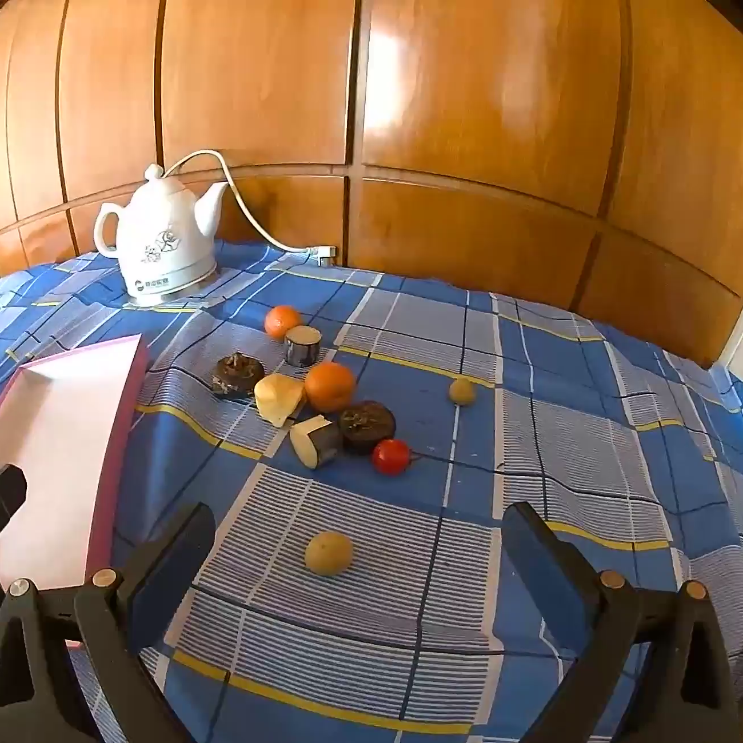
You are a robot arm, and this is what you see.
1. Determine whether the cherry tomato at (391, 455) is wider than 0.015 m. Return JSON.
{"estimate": true}
